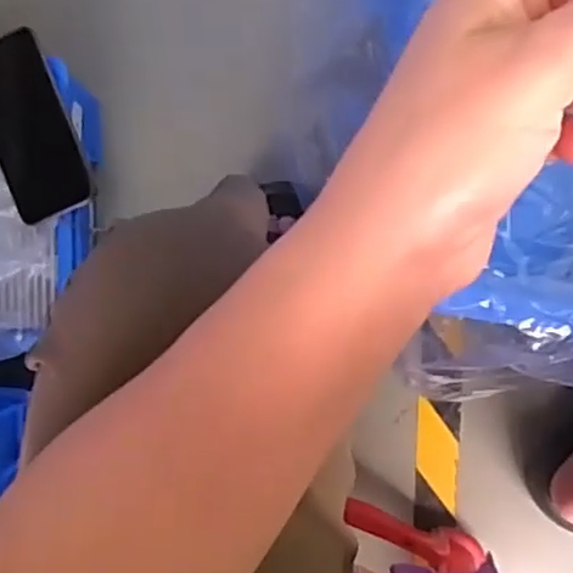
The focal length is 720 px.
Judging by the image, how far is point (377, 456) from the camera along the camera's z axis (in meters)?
0.75

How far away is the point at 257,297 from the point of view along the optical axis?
0.23m

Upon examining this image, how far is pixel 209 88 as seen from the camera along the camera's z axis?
107.6 centimetres

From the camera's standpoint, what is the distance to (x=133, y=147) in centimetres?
100.1

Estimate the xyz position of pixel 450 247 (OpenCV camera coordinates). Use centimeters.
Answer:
(4.8, -1.1, 21.9)

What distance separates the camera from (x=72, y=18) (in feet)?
3.05

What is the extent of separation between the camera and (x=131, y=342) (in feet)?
0.94

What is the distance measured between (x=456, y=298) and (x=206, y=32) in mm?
752

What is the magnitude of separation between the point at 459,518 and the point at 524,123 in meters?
0.62

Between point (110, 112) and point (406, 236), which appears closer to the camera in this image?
point (406, 236)

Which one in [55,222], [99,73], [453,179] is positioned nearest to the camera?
[453,179]

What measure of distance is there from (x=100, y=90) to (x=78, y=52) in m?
0.06

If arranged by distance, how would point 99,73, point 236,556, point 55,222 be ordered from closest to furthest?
point 236,556
point 55,222
point 99,73

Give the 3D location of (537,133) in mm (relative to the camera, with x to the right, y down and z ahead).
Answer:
(68, -41, 207)

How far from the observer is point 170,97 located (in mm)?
1041

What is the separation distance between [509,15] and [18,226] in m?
0.52

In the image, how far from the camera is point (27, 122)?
0.64m

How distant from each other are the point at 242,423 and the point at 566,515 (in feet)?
1.73

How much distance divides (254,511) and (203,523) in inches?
0.84

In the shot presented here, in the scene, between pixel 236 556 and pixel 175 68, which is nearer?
pixel 236 556

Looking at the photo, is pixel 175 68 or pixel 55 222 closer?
pixel 55 222

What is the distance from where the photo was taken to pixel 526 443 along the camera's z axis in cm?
74.4

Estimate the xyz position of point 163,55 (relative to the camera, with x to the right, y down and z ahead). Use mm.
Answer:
(-174, -323, 1027)
